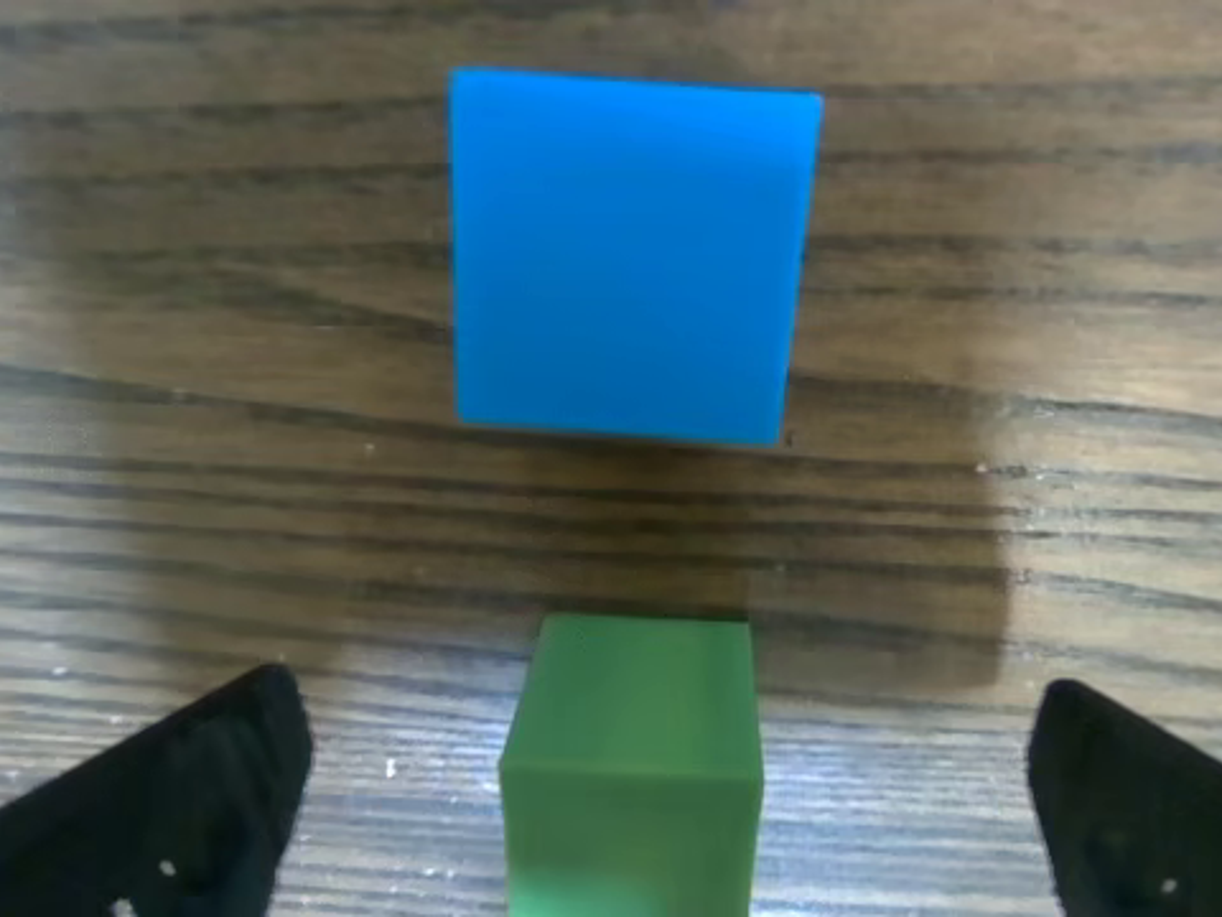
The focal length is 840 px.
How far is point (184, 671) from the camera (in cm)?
11.0
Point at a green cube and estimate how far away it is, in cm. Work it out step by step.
Location: (630, 765)
Edge pixels: (500, 765), (759, 765)
Span in pixels = 759 - 500 = 259 px
Actual span ≈ 2.5 cm
Distance = focal length × actual span / span in pixels = 840 × 2.5 / 259 = 8.1 cm
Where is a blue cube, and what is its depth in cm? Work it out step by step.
Location: (630, 182)
Edge pixels: (612, 431), (637, 83)
Span in pixels = √((637 - 612)² + (431 - 83)²) = 349 px
Actual span ≈ 2.7 cm
Distance = focal length × actual span / span in pixels = 840 × 2.7 / 349 = 6.5 cm
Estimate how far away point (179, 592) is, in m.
0.105
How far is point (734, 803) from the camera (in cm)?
8.2
